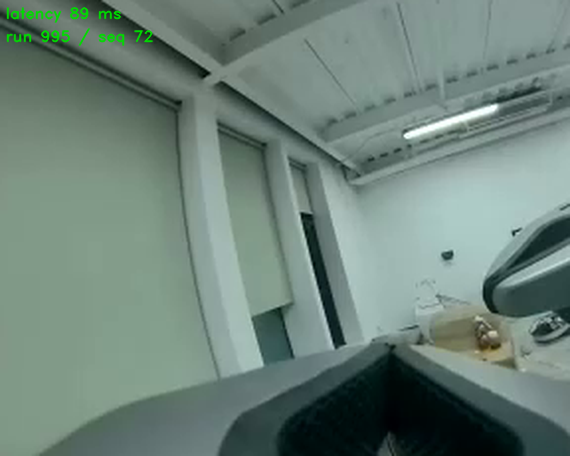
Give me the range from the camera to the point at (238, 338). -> About 5.5 feet from the camera.
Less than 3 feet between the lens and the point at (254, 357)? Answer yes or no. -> no
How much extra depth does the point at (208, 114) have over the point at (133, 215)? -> It's 1.4 feet deeper.
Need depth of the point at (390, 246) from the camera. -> 13.4 feet, roughly.
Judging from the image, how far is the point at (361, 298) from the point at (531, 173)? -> Roughly 9.5 feet in a straight line.
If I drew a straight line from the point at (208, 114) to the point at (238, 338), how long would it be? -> I get 4.6 feet.
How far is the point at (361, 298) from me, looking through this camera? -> Around 11.0 feet.
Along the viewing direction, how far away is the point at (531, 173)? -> Close to 10.0 feet.
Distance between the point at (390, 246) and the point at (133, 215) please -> Looks like 11.2 feet.
